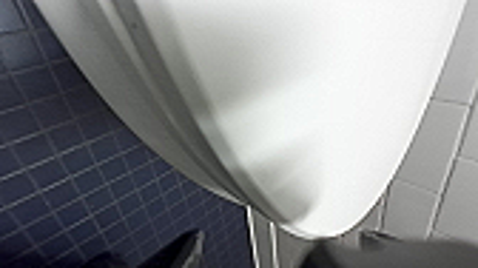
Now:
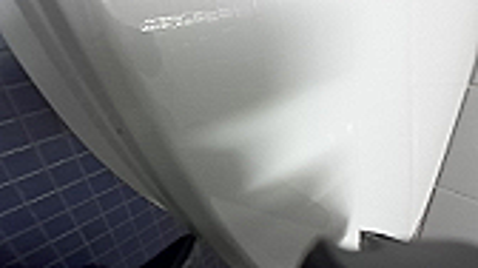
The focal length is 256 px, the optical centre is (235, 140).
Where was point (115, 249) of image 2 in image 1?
[128, 237]
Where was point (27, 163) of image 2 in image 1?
[37, 151]
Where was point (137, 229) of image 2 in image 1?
[150, 217]
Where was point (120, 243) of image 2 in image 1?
[133, 231]
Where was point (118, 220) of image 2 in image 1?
[130, 209]
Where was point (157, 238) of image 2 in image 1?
[170, 226]
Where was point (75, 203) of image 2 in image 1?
[86, 192]
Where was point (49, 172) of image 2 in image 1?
[60, 160]
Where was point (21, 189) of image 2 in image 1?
[33, 177]
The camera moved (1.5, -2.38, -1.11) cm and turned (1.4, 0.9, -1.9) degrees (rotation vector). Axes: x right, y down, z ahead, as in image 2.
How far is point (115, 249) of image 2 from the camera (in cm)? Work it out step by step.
In image 1: (128, 237)
Lens distortion: small
With the camera's turn undone = (128, 237) rotated by (-1.4, -0.9, 1.9) degrees = (119, 241)
Parallax in y = 241 - 249 = -8 px, too small to triangulate
Depth ≈ 63.4 cm
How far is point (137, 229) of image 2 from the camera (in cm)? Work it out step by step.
In image 1: (150, 217)
Lens distortion: small
With the camera's turn undone = (150, 217) rotated by (-1.4, -0.9, 1.9) degrees = (142, 221)
Parallax in y = 221 - 229 = -8 px, too small to triangulate
Depth ≈ 66.5 cm
